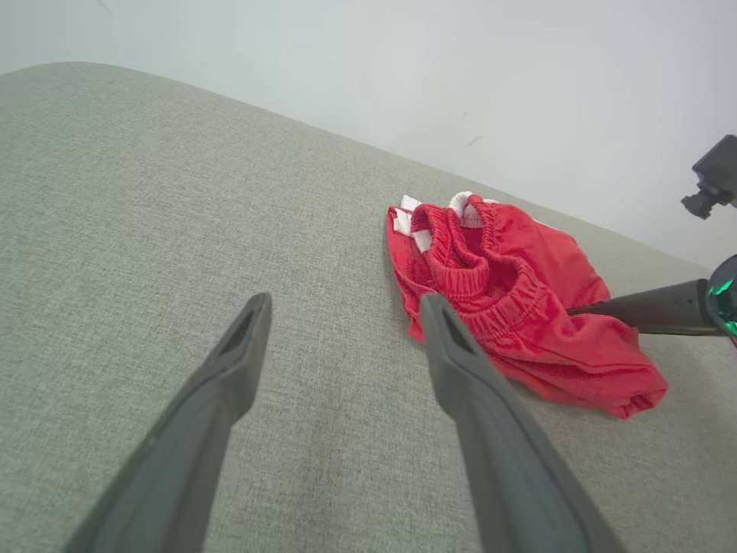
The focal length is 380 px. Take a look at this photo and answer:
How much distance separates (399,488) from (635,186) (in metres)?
0.686

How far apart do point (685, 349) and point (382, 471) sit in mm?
284

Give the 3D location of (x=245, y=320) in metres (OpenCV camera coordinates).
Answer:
(-0.031, 0.011, 0.094)

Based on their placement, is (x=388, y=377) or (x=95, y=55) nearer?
(x=388, y=377)

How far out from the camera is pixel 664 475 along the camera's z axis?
0.702 ft

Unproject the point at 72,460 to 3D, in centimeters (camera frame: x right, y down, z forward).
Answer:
(-10.6, 6.7, 12.5)

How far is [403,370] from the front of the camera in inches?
7.74

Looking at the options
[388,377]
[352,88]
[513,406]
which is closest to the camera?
[513,406]

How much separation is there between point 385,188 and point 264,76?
340 mm

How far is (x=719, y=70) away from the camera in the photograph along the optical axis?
52.1 centimetres

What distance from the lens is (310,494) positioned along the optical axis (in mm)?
146

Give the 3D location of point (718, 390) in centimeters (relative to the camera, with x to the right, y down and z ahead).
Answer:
(25.7, 8.4, 28.3)

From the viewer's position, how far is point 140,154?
251 millimetres

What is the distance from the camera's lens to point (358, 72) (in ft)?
1.732

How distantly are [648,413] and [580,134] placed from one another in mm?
482

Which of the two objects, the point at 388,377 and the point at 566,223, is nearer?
the point at 388,377

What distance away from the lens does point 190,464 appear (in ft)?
0.201

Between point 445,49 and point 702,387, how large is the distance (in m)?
0.476

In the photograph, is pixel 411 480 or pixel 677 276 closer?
pixel 411 480

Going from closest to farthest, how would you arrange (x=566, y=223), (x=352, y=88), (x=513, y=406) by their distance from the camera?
(x=513, y=406) → (x=566, y=223) → (x=352, y=88)

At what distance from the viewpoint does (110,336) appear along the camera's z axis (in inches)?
6.21

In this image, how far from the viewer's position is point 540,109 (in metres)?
0.560

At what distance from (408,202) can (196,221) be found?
0.160 m
